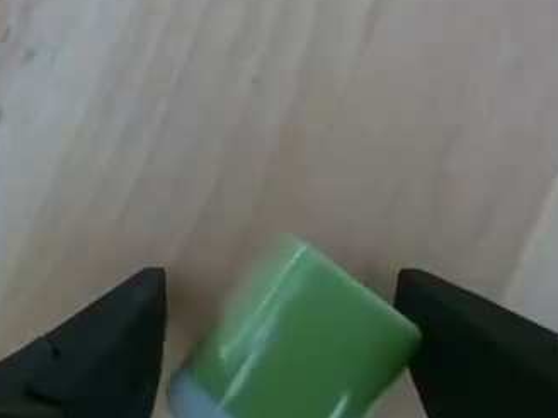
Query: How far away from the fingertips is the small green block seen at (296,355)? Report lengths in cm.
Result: 2.8 centimetres.
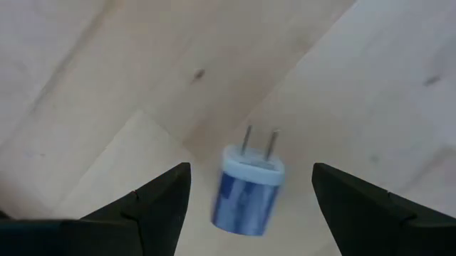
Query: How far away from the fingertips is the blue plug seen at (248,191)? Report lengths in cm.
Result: 1.3 centimetres.
